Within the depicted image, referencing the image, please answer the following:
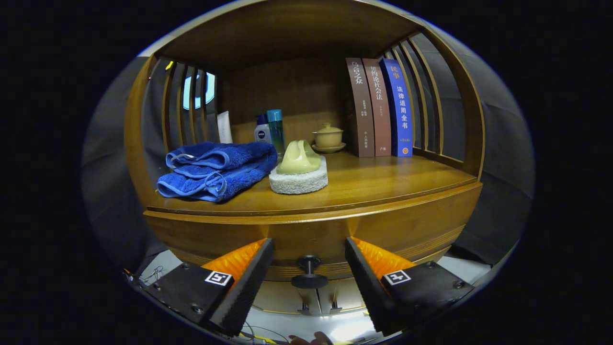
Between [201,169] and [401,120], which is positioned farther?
[401,120]

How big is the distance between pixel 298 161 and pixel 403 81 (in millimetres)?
309

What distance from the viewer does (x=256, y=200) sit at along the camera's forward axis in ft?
0.552

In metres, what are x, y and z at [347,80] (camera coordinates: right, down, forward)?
(0.083, -0.250, 0.275)

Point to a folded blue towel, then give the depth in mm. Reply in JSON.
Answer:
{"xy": [215, 169], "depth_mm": 186}

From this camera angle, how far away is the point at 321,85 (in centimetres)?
39.2

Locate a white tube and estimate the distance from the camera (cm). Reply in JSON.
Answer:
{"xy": [224, 127], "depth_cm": 36.0}

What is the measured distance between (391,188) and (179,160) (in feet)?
1.043

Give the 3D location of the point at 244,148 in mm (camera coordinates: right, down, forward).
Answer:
(-103, -55, 226)

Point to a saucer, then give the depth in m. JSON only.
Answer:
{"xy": [329, 149], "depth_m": 0.370}

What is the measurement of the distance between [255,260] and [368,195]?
12.3 centimetres

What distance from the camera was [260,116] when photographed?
38.6 centimetres

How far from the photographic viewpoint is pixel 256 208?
0.488ft

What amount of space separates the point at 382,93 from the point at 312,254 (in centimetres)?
34.3

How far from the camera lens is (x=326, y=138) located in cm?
36.5

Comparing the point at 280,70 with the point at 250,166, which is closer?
the point at 250,166

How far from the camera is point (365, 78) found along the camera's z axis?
24.3cm

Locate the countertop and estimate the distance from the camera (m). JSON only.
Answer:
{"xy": [382, 179], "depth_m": 0.187}

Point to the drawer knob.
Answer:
(309,272)

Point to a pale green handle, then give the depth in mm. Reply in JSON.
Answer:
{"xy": [297, 168], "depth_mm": 176}

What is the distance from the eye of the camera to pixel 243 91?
39.3 centimetres

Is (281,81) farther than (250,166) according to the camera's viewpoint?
Yes

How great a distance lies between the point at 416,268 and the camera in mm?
61
